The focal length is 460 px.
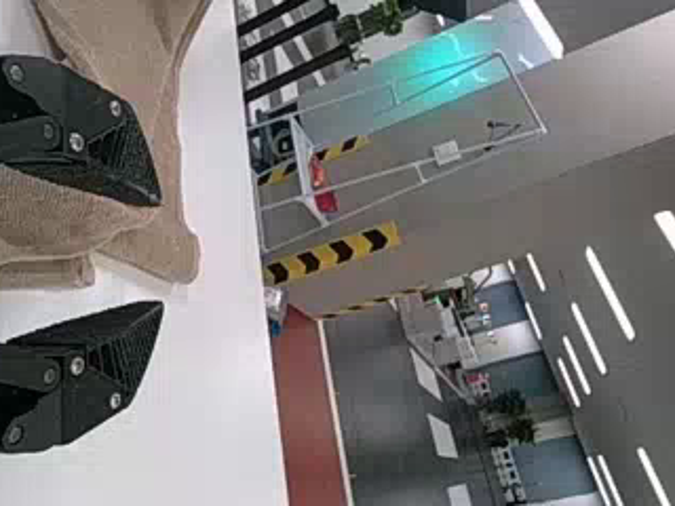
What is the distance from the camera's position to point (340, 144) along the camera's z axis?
2.662 meters

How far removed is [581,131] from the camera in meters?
2.155

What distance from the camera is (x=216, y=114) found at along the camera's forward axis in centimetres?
62.7

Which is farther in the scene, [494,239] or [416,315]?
[416,315]

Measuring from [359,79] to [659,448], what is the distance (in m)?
6.373

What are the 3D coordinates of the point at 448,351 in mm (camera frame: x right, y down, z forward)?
(1971, 1756, 8269)

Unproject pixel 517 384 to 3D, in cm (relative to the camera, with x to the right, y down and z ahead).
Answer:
(540.1, 396.2, 1391.5)

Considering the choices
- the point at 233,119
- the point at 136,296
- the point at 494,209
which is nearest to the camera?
the point at 136,296

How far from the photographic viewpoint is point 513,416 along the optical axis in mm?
13520

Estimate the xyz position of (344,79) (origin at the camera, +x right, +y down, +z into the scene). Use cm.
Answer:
(4.3, -108.3, 284.2)

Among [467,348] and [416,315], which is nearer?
[416,315]

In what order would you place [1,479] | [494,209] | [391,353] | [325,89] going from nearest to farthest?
[1,479]
[494,209]
[325,89]
[391,353]

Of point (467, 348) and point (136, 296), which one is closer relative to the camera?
point (136, 296)

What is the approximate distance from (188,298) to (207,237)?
0.094m

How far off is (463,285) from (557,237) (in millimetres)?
8168

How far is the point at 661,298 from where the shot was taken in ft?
14.583

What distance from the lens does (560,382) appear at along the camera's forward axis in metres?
12.903

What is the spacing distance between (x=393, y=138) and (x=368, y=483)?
91.62 inches

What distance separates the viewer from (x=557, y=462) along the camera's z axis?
1305.1 centimetres

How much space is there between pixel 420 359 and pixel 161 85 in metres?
7.562

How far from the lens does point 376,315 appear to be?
532.1 cm

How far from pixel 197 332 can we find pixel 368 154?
226.3cm

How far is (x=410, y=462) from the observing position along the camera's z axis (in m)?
4.541
